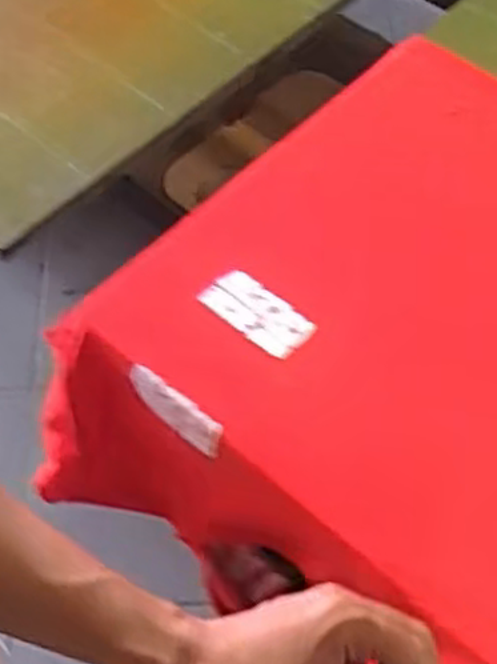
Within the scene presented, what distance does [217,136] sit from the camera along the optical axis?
1.67m

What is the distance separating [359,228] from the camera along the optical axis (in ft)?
2.67

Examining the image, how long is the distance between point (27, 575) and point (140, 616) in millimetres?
60

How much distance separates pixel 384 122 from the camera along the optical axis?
83.0cm

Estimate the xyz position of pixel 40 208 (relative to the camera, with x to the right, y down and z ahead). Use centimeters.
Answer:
(-16.8, -10.0, 75.7)

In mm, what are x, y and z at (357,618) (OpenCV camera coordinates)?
(53, 139, 476)

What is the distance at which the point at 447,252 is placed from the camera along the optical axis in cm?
81.0

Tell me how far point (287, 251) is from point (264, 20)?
9.28 inches

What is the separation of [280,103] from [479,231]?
1.06 meters

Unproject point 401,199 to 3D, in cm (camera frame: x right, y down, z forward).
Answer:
(13.4, -11.7, 82.5)

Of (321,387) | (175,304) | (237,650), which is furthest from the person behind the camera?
(321,387)

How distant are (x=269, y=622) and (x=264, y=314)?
0.27 metres

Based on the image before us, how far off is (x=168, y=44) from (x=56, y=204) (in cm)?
20.7

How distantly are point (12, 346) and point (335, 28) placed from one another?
32.95 inches

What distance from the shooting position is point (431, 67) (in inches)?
33.41

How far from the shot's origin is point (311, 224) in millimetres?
810

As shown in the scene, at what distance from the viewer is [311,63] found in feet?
5.85

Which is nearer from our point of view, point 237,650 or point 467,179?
point 237,650

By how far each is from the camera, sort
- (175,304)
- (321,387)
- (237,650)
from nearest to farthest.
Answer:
(237,650)
(175,304)
(321,387)

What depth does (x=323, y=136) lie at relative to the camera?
819 millimetres

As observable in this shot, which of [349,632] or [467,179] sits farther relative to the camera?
[467,179]

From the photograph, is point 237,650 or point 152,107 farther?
point 152,107

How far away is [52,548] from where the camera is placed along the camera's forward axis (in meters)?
0.49
